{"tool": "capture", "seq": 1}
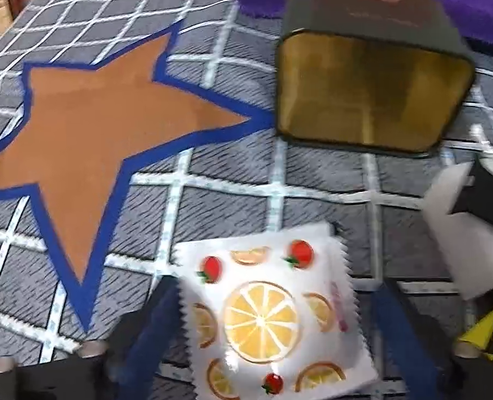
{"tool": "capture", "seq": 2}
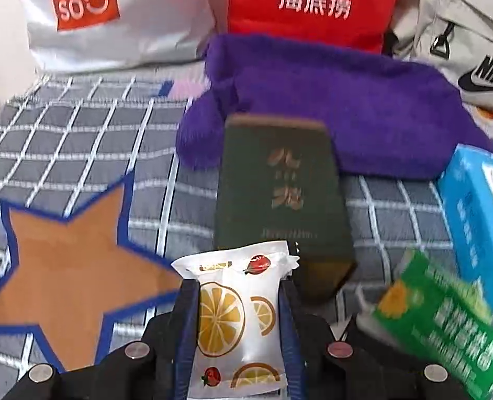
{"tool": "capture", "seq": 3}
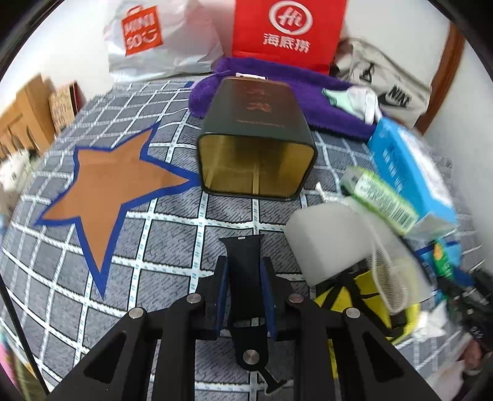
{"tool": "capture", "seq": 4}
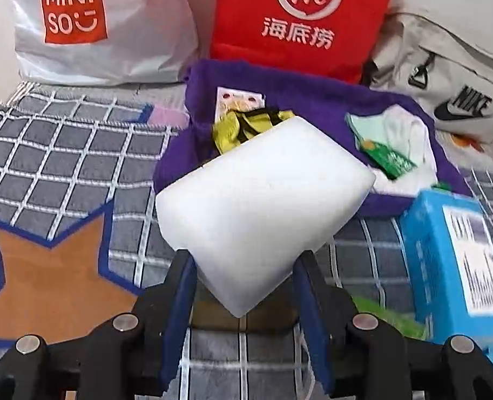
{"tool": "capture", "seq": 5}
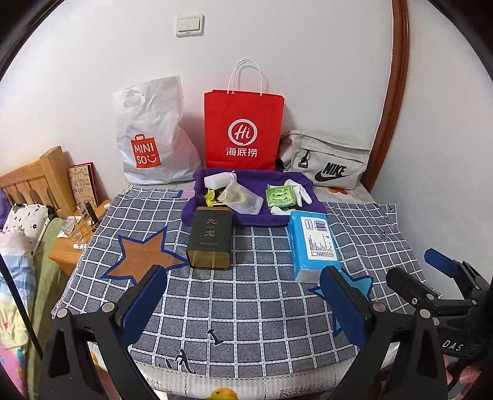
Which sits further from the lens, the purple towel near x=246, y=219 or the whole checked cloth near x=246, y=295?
The purple towel

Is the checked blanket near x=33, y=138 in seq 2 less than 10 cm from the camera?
No

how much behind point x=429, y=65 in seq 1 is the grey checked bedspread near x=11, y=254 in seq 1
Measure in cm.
2.7 cm

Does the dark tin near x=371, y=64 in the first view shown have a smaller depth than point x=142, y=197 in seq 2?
Yes

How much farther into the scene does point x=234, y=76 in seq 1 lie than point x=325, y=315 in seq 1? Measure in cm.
6.2 cm

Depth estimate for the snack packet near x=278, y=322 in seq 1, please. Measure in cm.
11.0 cm

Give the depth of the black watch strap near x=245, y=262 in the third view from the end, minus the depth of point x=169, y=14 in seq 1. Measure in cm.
-10.0 cm

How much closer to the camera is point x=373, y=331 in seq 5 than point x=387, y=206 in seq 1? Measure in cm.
8.3 cm

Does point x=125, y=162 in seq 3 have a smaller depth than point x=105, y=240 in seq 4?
Yes

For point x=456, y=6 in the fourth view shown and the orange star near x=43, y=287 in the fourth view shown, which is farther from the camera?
Point x=456, y=6 in the fourth view shown

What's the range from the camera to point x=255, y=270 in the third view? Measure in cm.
11.9 cm

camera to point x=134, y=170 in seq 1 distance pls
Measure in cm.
14.8 cm

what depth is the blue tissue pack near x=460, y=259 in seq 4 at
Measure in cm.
24.8 cm

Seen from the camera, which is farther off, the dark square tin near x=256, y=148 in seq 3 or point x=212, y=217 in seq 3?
Point x=212, y=217 in seq 3

